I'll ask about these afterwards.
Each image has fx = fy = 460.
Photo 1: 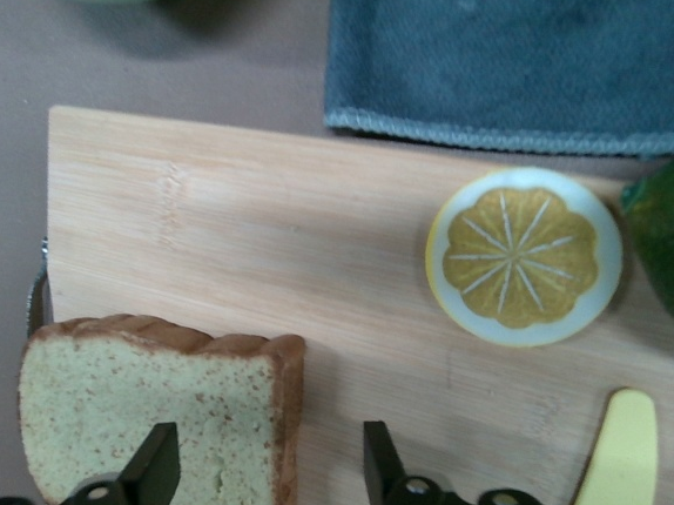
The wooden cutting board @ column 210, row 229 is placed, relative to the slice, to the right in this shot.
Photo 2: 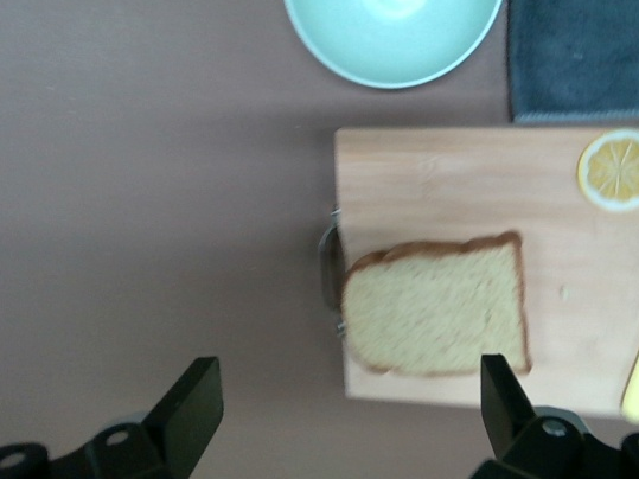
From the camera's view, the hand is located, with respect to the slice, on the left.
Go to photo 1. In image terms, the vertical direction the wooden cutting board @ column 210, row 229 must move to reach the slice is down.
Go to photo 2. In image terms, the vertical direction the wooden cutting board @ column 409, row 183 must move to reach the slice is down.
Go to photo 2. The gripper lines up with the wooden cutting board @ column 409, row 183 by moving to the right.
